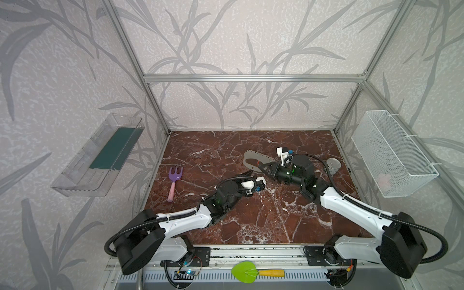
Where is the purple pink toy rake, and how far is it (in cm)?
(176, 176), 99.4 cm
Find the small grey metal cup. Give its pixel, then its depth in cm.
(333, 163), 99.2 cm
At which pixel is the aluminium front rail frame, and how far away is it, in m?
(221, 254), 0.774 m
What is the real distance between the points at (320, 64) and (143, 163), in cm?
110.8
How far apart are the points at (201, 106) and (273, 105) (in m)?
0.460
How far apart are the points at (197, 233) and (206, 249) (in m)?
0.086
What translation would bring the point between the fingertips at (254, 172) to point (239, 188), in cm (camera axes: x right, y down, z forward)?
-6.4, 4.6, -9.7
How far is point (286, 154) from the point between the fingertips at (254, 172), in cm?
16.1
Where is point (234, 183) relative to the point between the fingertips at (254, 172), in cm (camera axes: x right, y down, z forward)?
-7.8, 1.3, -16.7
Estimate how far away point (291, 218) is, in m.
0.861
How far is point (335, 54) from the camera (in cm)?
89.4
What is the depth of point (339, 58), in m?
0.912
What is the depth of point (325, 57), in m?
0.906
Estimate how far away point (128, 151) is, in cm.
70.1
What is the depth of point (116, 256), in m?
0.433
